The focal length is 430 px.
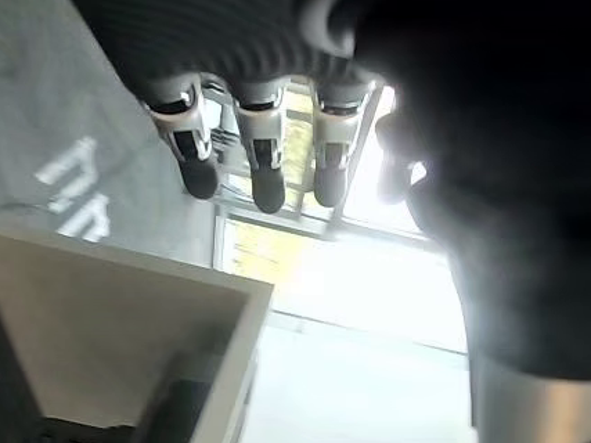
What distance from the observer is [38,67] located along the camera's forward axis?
1076 mm

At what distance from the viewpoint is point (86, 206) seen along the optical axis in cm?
133.9

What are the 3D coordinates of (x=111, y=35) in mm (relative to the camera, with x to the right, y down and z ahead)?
(-53, -54, 143)

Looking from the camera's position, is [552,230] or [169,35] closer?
[552,230]

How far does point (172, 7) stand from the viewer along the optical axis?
12.3 cm

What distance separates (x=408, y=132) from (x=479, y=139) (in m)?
0.032

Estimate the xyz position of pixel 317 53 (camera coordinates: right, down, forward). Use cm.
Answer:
(0.7, -5.0, 14.1)

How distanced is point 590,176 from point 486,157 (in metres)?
0.024

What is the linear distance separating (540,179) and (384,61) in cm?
5.1

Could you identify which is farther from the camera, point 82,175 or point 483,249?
point 82,175

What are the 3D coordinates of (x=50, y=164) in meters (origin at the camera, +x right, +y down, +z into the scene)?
(-0.598, -0.133, 1.160)

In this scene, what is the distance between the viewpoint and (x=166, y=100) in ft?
0.542

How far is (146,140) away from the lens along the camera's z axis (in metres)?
1.616

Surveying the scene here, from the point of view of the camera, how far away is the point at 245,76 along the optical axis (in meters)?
0.130

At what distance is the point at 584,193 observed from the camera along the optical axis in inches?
4.02

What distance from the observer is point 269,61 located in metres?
0.133

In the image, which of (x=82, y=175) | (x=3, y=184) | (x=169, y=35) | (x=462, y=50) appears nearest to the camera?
(x=462, y=50)

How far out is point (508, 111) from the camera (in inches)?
4.01

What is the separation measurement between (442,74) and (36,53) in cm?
117.0

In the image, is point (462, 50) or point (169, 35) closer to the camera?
point (462, 50)

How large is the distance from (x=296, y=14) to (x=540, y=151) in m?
0.072

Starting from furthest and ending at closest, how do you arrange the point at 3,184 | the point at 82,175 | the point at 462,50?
the point at 82,175
the point at 3,184
the point at 462,50
